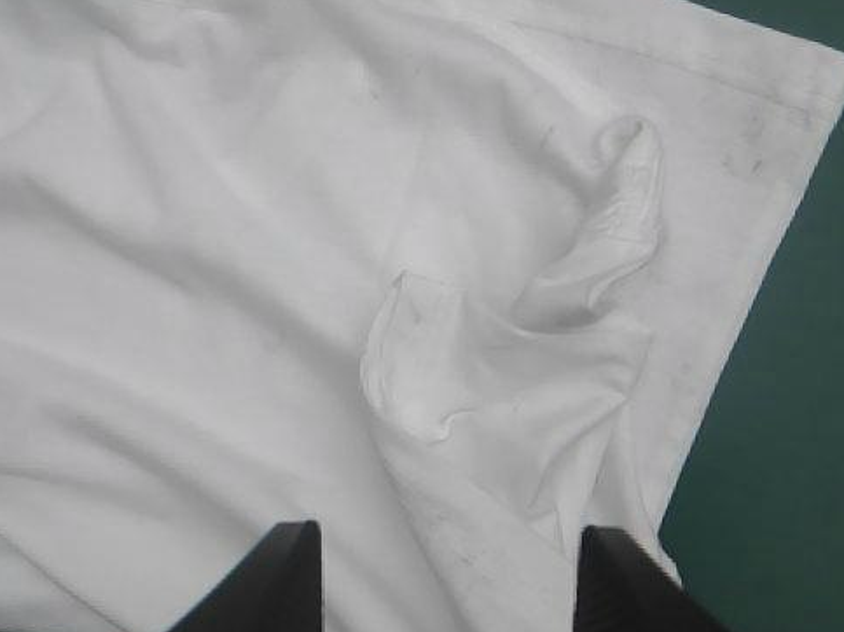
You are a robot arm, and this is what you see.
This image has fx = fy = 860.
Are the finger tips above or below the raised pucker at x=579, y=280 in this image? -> below
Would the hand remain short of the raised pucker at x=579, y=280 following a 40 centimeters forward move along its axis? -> no
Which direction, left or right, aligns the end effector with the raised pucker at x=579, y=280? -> right
